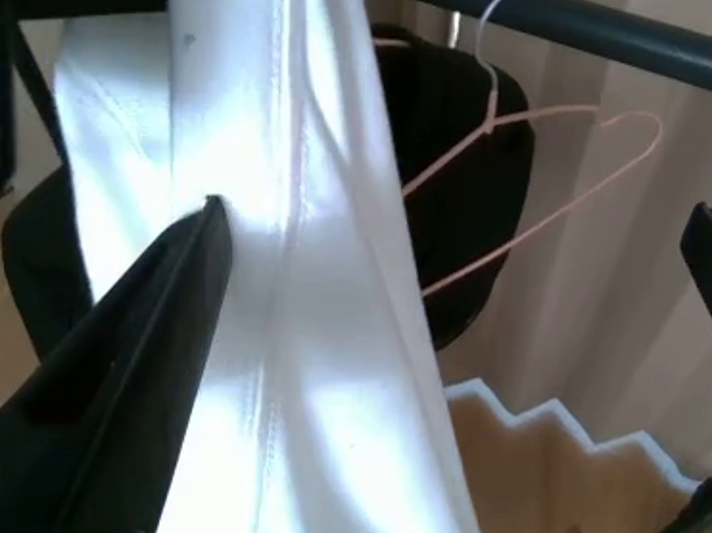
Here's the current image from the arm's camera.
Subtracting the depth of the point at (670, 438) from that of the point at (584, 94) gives -474 millimeters.
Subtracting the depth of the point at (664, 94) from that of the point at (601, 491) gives 548 millimeters.
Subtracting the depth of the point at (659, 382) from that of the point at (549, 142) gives -251 millimeters.
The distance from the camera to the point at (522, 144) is 538 millimeters.
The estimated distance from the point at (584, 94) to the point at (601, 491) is 896 millimeters.
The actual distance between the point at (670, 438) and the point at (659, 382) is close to 227 millimeters.
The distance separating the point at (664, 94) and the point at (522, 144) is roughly 316 millimeters.
